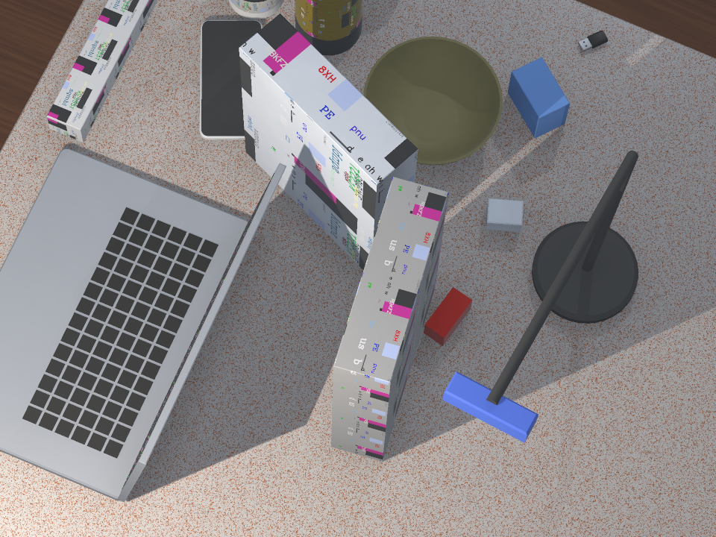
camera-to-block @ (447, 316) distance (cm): 265
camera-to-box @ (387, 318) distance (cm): 237
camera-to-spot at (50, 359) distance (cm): 264
